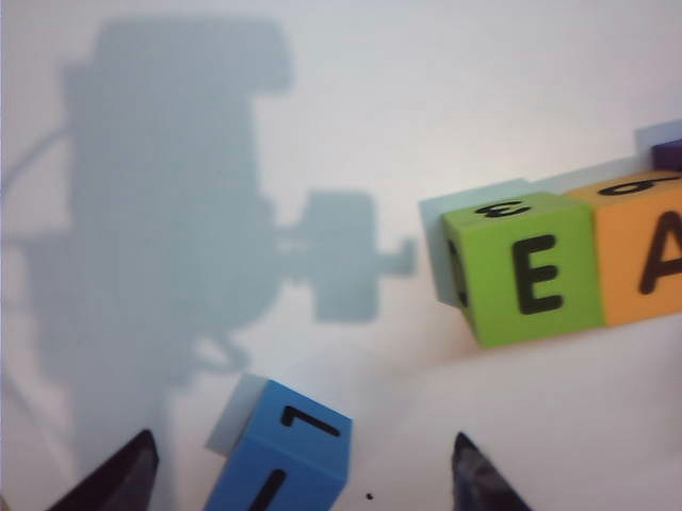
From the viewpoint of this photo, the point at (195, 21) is 0.216 m away.
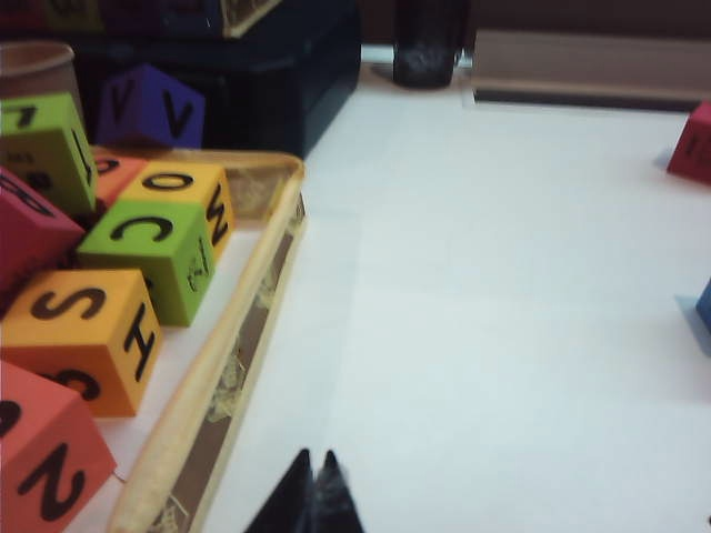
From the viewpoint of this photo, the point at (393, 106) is 0.560 m away.
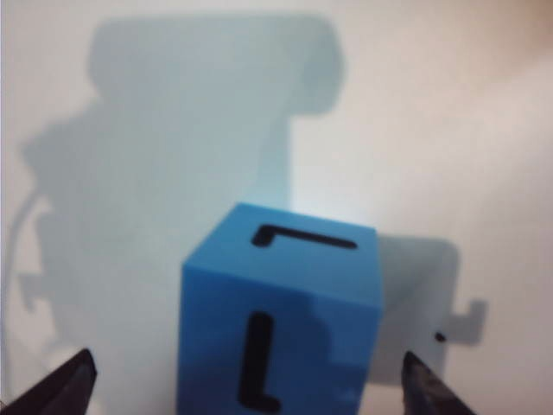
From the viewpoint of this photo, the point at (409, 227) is 0.133 m away.
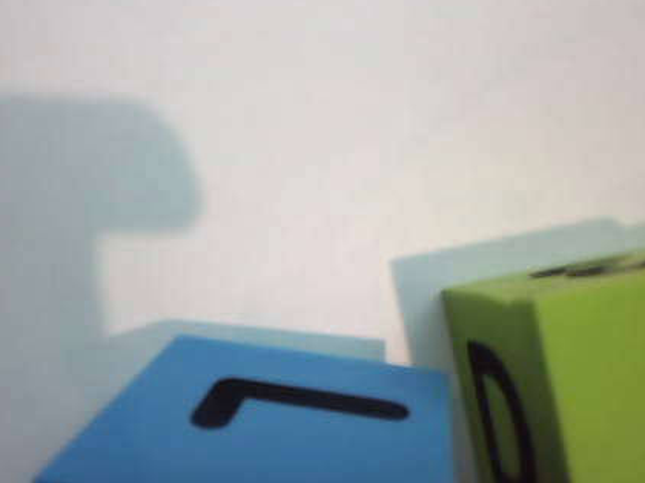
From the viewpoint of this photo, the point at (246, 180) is 0.145 m away.
